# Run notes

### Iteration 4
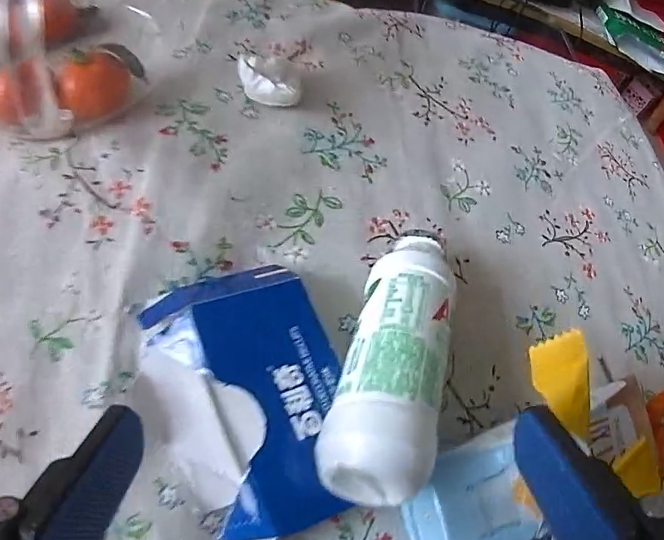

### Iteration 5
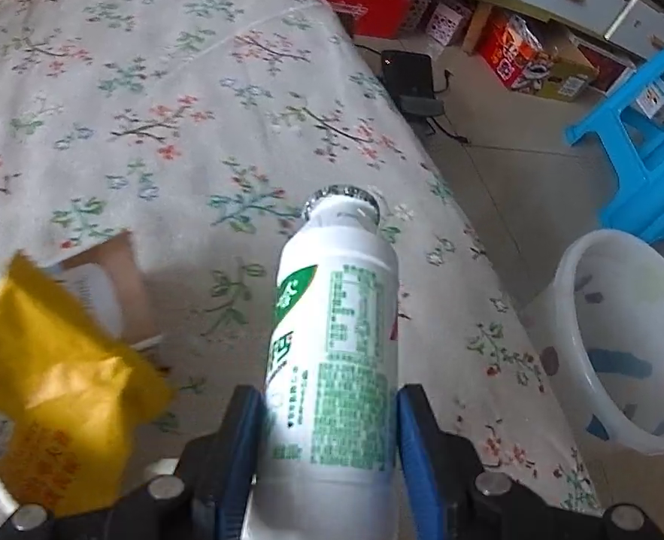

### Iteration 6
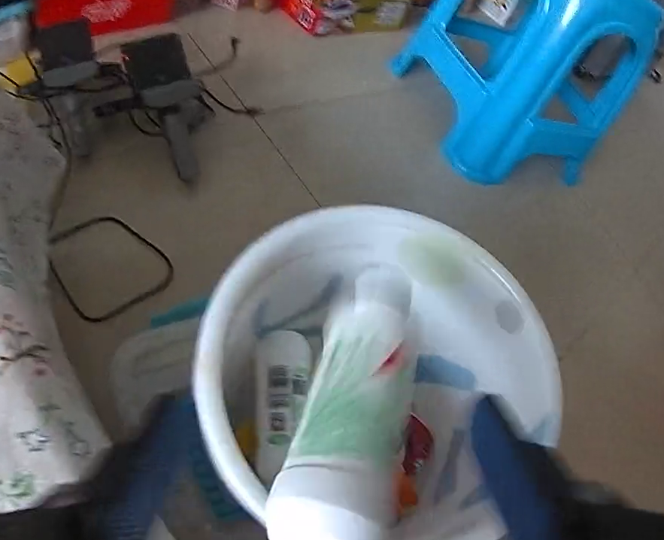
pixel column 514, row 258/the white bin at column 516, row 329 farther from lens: pixel column 514, row 258
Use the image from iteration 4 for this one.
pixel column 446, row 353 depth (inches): 6.3
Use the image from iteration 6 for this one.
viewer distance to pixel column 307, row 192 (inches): 26.8
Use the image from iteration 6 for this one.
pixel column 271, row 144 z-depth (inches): 28.1
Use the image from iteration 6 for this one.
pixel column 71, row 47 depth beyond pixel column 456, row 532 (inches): 14.1
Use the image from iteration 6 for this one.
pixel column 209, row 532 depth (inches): 12.0
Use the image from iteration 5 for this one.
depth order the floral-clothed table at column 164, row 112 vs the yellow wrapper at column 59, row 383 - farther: floral-clothed table
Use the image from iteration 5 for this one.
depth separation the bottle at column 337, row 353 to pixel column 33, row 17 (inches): 6.2
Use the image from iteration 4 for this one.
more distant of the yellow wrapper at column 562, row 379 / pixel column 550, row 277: pixel column 550, row 277
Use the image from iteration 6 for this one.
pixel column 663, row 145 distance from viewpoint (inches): 54.3
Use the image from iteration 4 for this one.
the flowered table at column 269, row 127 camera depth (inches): 9.4
